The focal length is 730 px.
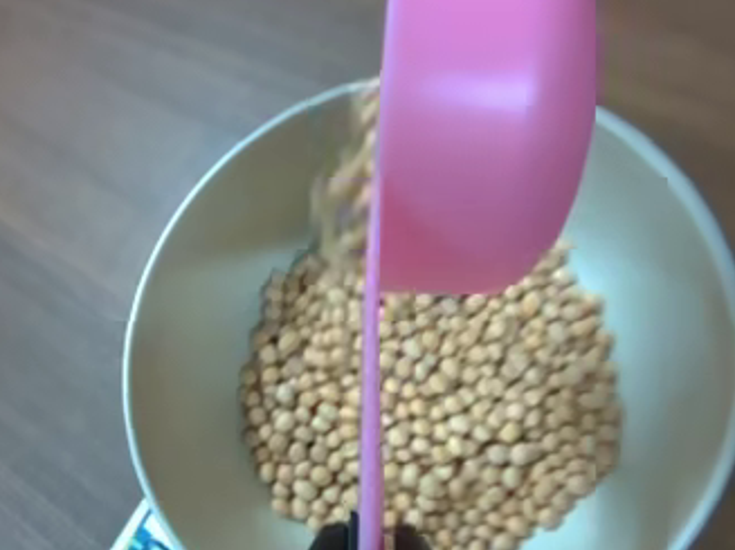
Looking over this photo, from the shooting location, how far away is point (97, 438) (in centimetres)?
31.6

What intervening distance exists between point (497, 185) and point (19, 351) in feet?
1.007

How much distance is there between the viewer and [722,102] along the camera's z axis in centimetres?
31.7

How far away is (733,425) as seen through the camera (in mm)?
169

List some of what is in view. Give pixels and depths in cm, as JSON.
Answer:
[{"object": "pink scoop", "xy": [488, 81], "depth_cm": 9.8}, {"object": "bowl", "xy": [673, 248], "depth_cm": 20.2}]

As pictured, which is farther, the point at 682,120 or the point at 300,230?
the point at 682,120

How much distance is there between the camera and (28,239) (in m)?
0.367

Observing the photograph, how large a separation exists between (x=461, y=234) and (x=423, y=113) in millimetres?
18

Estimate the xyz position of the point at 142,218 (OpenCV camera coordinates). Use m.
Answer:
(-0.110, -0.027, 0.358)

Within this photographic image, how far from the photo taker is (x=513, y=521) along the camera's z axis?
0.224 meters

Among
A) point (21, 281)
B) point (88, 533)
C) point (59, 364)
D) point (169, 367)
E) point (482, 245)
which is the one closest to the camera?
point (482, 245)

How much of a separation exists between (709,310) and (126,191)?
0.278 m

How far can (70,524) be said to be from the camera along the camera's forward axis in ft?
0.996

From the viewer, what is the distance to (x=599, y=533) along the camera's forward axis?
21.0 cm

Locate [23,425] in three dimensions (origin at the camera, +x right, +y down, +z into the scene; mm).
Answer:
(-155, 68, 327)

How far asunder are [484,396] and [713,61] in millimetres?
200

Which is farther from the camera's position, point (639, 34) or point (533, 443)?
point (639, 34)

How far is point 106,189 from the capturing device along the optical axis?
14.53 inches
